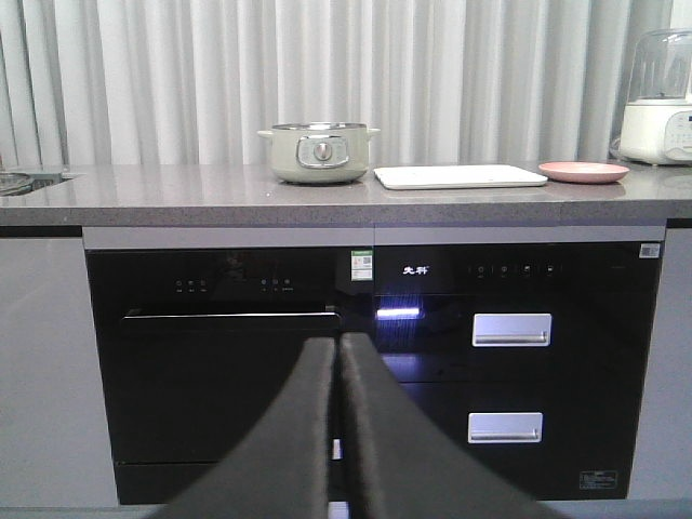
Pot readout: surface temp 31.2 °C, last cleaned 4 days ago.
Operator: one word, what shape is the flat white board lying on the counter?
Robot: Rectangular
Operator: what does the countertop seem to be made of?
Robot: It looks like polished speckled stone.
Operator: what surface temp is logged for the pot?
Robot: 31.2 °C
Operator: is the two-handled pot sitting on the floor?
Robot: No, it's on the countertop.
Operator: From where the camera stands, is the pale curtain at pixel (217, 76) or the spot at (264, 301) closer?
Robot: The spot at (264, 301).
